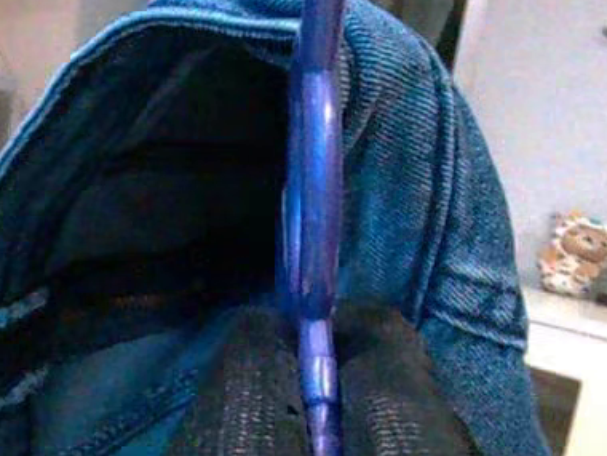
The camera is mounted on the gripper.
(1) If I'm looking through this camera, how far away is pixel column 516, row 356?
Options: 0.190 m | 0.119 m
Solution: 0.119 m
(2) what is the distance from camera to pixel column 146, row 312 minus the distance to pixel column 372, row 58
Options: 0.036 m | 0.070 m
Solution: 0.070 m
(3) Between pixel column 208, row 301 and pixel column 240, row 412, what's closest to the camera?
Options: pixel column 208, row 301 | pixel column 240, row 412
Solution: pixel column 240, row 412
